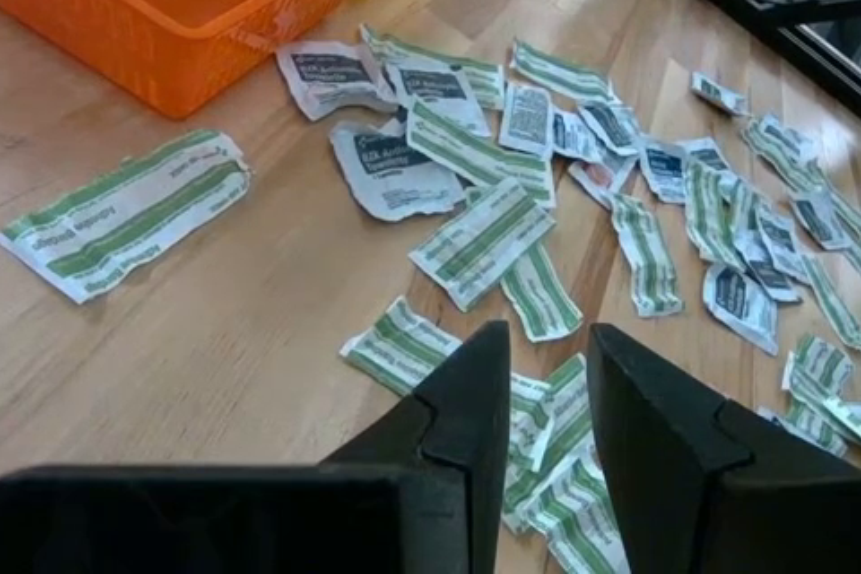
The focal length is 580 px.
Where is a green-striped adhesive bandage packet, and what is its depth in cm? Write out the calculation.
Location: (83, 241)
Edge pixels: (35, 269), (243, 160)
Apparent size = sqrt((243 - 35)**2 + (269 - 160)**2) = 235 px
Physical size ~ 8.2 cm
Distance from the camera = focal length * physical size / apparent size = 580 * 8.2 / 235 = 20.2 cm
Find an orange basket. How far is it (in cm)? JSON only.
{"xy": [165, 42], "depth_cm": 19.0}
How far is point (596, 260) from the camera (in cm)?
31.1
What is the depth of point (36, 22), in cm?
21.7
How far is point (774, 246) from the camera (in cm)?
40.5
